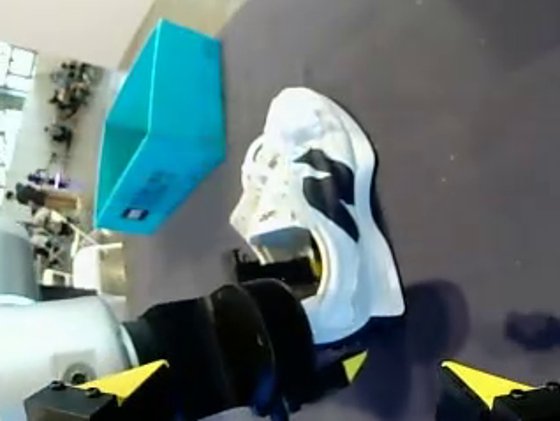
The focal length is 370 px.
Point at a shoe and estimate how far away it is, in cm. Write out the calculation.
Location: (310, 162)
Edges: (236, 230), (370, 204)
Span in the image = sqrt((370 - 236)^2 + (230 - 204)^2) = 136 px
True span ≈ 12.8 cm
Depth = focal length * true span / span in the image = 370 * 12.8 / 136 = 34.8 cm
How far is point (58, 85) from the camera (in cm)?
602.0
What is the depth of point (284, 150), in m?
0.34
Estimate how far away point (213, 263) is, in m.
0.58
